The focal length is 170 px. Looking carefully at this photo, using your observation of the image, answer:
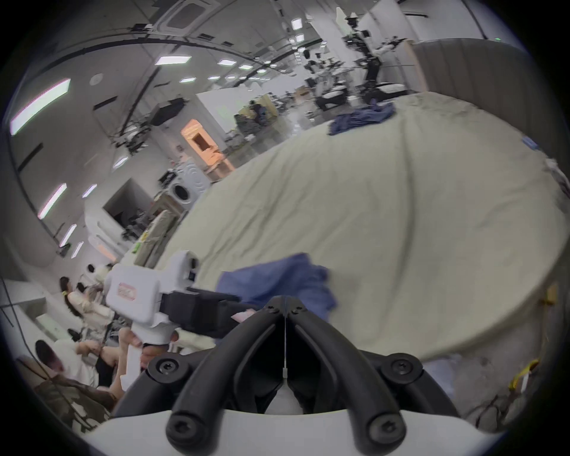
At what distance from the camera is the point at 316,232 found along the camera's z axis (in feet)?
1.147

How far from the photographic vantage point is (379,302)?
0.647 ft

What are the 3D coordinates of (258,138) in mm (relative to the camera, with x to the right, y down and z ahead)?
(-883, -3022, 5115)

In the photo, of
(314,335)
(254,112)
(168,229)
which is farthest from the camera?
(254,112)

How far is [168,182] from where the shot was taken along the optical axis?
8.365 feet

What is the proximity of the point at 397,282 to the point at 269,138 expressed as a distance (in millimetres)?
4712

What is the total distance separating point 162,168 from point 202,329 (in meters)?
8.759

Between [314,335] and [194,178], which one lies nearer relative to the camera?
[314,335]

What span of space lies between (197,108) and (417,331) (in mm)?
8448

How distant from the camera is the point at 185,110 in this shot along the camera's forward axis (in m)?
5.408

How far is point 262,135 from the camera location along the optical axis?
511.2 cm

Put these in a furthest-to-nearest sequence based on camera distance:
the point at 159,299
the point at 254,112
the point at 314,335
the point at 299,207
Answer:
the point at 254,112
the point at 299,207
the point at 159,299
the point at 314,335

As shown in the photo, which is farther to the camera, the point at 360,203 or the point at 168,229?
the point at 168,229

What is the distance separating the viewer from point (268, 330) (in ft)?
0.226

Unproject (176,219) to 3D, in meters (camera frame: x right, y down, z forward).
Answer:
(-1.367, -0.119, 1.849)

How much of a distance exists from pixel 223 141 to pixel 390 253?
26.224ft

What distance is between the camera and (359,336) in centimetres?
18.1

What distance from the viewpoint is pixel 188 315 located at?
0.130 metres

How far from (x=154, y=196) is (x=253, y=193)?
756.2cm

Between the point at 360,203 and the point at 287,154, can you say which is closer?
the point at 360,203

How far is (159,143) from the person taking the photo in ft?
19.351

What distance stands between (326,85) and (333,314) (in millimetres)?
4552

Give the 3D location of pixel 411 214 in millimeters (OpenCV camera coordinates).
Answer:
(229, -25, 250)
